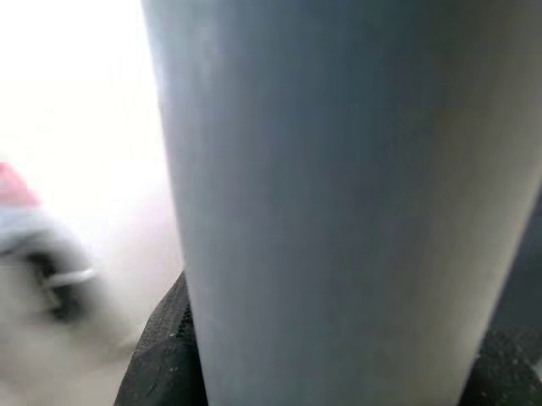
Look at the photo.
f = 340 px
Operator: the camera and the point at (x=178, y=312) less than 3cm apart? Return a boolean.
Robot: false
Operator: From this vantage point, how far off is the point at (x=328, y=27)?
Robot: I'd say 3.8cm.
Operator: what is distance of the point at (x=510, y=136) to the camera
Robot: Roughly 4.3cm.
Operator: What's the camera's distance to the point at (x=471, y=73)?
Robot: Somewhere near 3.9cm.
Operator: Need depth of the point at (x=174, y=384) from the camera.
Robot: 5.8cm.
Operator: Next, the distance between the point at (x=471, y=73) and the point at (x=510, y=136).
Robot: Somewhere around 1.1cm.
Operator: Say the depth of the point at (x=286, y=76).
Robot: Around 4.1cm.
